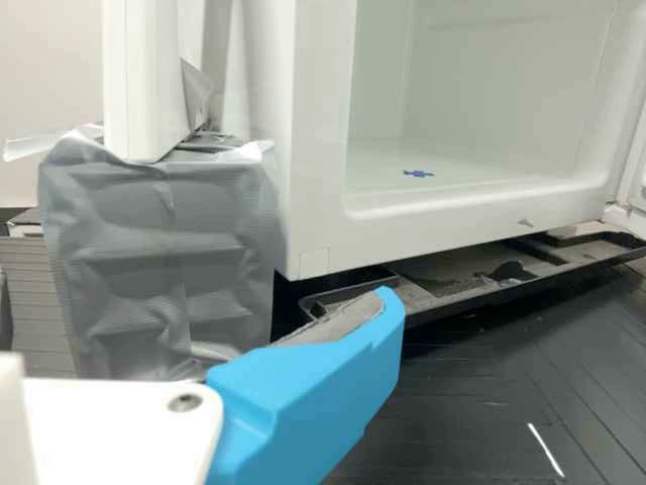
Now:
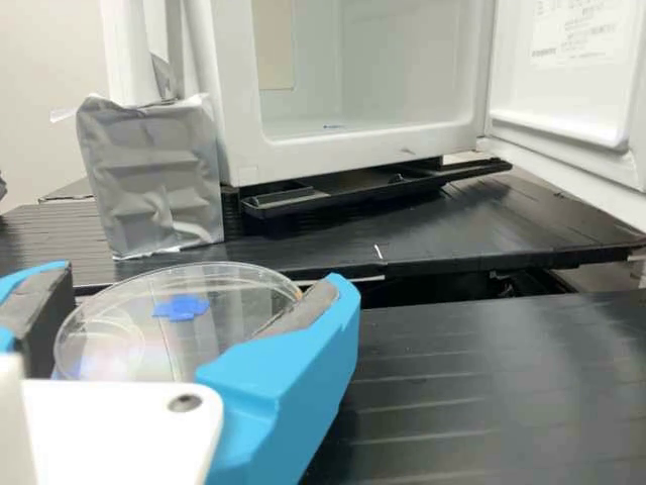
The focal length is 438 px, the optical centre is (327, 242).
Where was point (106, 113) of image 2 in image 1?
[95, 169]
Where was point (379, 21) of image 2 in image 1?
[473, 30]
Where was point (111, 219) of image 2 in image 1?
[89, 342]
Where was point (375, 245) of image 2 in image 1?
[529, 421]
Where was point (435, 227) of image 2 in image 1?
[607, 381]
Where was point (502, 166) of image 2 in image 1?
[643, 250]
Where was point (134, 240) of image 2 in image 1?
[124, 373]
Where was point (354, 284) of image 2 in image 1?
out of view
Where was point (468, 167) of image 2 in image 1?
[593, 244]
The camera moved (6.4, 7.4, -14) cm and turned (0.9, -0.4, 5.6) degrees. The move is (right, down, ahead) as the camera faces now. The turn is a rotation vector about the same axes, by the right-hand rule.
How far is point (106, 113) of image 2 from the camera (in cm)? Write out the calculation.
Match in image 1: (95, 169)
Lens distortion: small
Without the rotation = (95, 169) rotated by (-0.9, 0.4, -5.6) degrees = (94, 199)
Disparity in y = 199 - 113 = 86 px
Pixels from centre = 199 - 242 = -43 px
Depth = (focal length × move down - pixels from centre × move ahead) / disparity = (438 × 7.4 - (-43) × (-14)) / 86 = (3241.2 - 602) / 86 = 2639.2 / 86 = 30.7 cm
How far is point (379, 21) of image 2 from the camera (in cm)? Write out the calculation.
Match in image 1: (473, 30)
Lens distortion: small
Without the rotation = (473, 30) rotated by (-0.9, 0.4, -5.6) degrees = (454, 25)
Disparity in x = 454 - 379 = 75 px
Pixels from centre = 454 - 327 = 127 px
Depth = (focal length × move right - pixels from centre × move ahead) / disparity = (438 × 6.4 - 127 × (-14)) / 75 = (2803.2 - (-1778)) / 75 = 4581.2 / 75 = 61.1 cm
